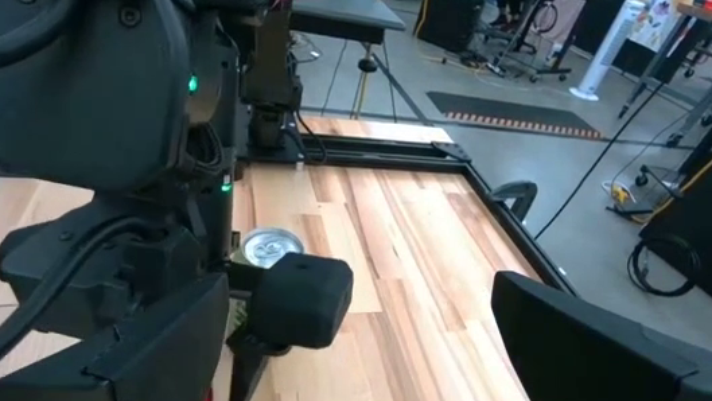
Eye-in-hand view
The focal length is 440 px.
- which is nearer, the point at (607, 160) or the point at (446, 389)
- The point at (446, 389)
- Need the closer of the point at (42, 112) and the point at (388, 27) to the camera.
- The point at (42, 112)
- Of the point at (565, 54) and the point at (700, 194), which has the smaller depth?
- The point at (700, 194)
